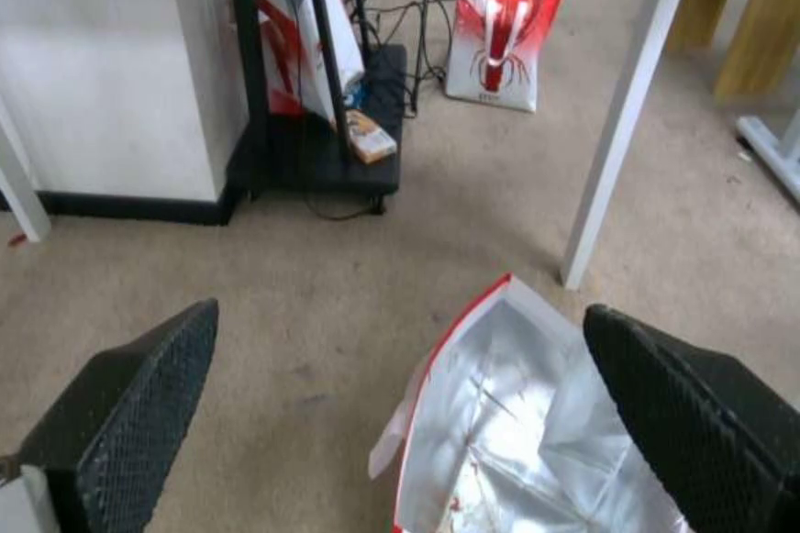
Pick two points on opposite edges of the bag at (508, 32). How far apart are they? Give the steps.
Actual size ~ 26.0 cm
Endpoints: (455, 22), (544, 39)
Apparent size = sqrt((544 - 455)**2 + (39 - 22)**2) = 91 px
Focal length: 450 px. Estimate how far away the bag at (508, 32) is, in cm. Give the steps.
Depth = focal length * actual size / apparent size = 450 * 26.0 / 91 = 128.6 cm
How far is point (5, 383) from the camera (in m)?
0.80
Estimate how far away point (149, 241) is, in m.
1.03
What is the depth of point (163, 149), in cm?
97.7
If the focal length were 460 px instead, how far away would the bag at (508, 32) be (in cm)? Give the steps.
Depth = focal length * actual size / apparent size = 460 * 26.0 / 91 = 131.4 cm
